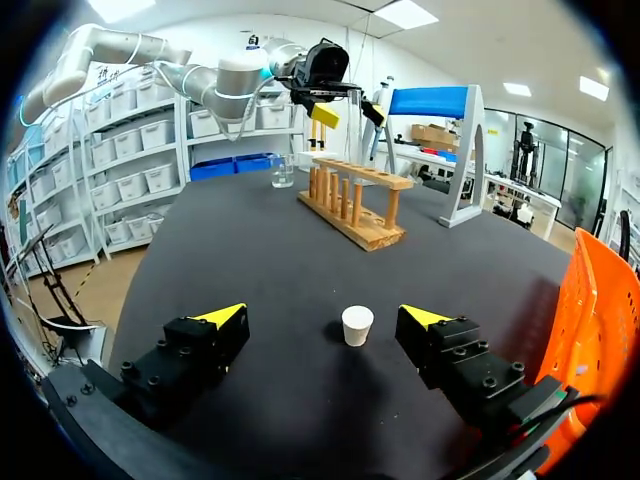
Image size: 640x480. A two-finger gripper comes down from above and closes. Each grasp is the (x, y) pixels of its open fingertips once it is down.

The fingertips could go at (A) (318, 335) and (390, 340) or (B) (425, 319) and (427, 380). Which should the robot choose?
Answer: A

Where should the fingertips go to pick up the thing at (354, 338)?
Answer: [[326, 329], [383, 337]]

